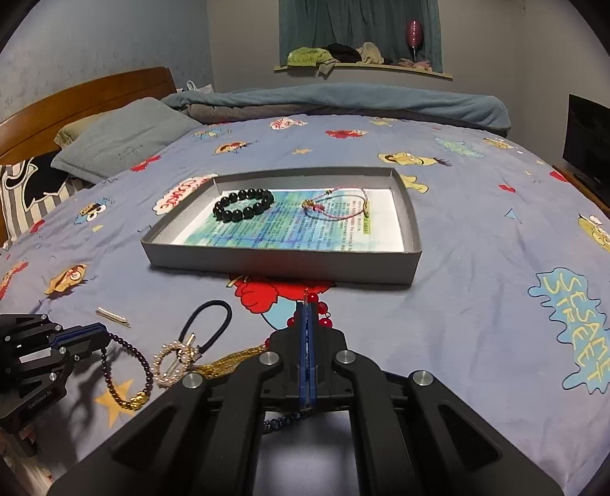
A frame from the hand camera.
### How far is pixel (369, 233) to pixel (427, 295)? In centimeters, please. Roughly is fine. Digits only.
10

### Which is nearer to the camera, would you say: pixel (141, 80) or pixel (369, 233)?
pixel (369, 233)

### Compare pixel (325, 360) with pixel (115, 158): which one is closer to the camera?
pixel (325, 360)

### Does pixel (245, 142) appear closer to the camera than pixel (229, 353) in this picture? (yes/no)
No

